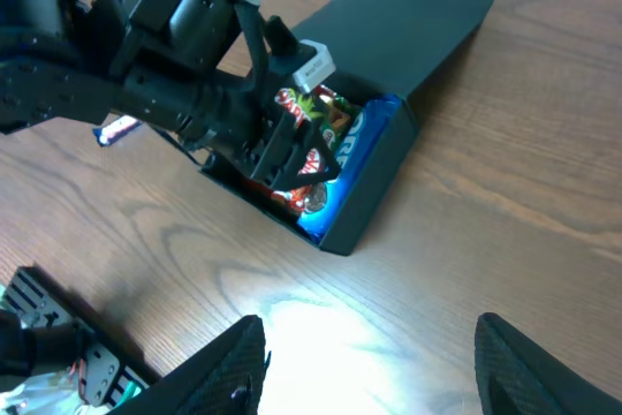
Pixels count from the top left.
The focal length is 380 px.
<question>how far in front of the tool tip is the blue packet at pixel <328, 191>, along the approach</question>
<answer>29.7 centimeters.</answer>
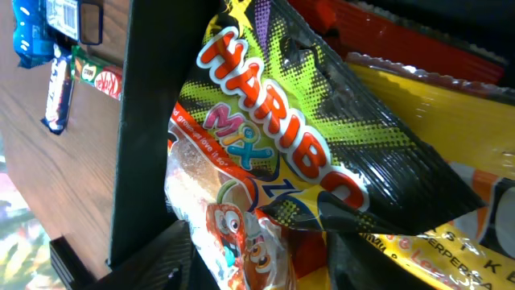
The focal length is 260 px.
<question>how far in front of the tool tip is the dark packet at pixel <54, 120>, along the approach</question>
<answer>26.1 centimeters.</answer>
